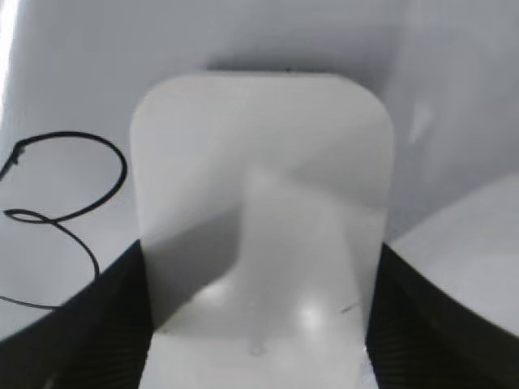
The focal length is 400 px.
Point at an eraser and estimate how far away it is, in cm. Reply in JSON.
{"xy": [263, 211], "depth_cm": 9.7}
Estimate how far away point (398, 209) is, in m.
0.133
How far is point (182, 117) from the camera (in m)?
0.091
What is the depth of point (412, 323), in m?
0.084
